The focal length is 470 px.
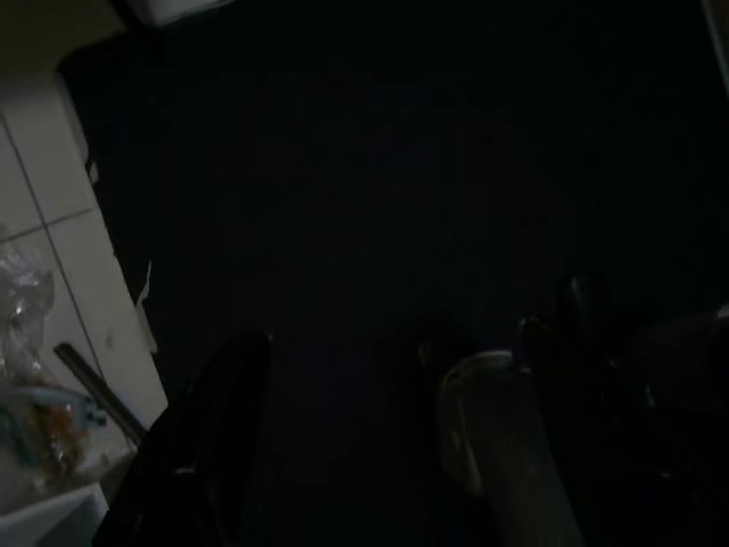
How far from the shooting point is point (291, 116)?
0.619 metres

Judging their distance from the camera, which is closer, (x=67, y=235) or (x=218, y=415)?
(x=218, y=415)

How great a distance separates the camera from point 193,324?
63.0 cm

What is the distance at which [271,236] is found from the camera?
0.625 metres

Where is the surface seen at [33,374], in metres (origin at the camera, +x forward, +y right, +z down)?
(0.601, -0.436, 0.134)

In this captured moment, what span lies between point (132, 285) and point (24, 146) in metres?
0.234

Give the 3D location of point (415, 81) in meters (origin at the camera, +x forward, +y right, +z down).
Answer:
(0.617, 0.063, -0.254)

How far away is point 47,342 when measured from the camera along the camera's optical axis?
609 mm

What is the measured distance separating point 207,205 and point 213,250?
61 millimetres

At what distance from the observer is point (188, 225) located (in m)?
0.629

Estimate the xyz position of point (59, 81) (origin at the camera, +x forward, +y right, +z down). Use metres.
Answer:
(0.618, -0.413, -0.255)

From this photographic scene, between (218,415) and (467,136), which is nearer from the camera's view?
(218,415)

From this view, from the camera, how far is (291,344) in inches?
24.69

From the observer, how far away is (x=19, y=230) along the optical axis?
613 millimetres

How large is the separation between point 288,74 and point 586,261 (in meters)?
0.472

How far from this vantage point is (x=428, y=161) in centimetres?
62.0

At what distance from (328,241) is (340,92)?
19.8 centimetres

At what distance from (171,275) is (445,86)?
0.450 metres

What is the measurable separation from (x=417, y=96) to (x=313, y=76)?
140mm

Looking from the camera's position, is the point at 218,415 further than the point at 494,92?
No

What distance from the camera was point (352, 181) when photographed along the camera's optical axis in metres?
0.621
